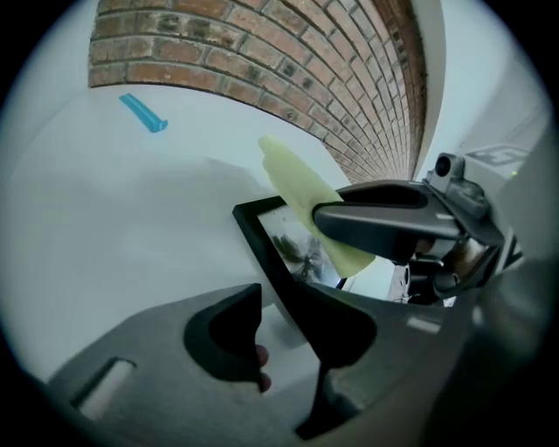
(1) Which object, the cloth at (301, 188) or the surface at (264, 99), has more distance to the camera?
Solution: surface at (264, 99)
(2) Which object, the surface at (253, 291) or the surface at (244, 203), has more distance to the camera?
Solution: surface at (244, 203)
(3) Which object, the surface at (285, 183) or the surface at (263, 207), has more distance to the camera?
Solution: surface at (263, 207)
